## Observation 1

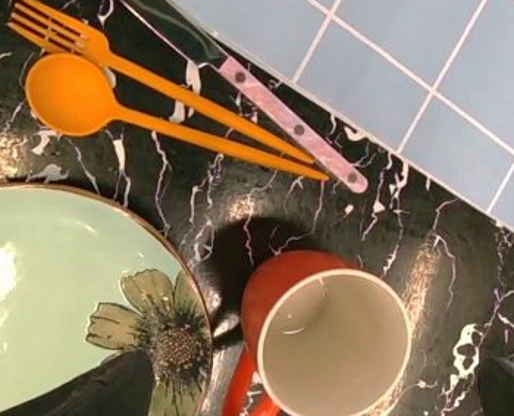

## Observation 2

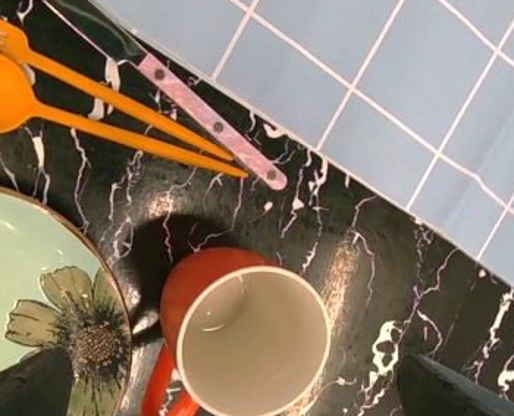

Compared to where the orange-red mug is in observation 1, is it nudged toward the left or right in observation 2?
Left
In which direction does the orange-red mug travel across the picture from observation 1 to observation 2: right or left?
Left
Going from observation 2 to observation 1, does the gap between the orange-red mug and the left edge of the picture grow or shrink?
Grow
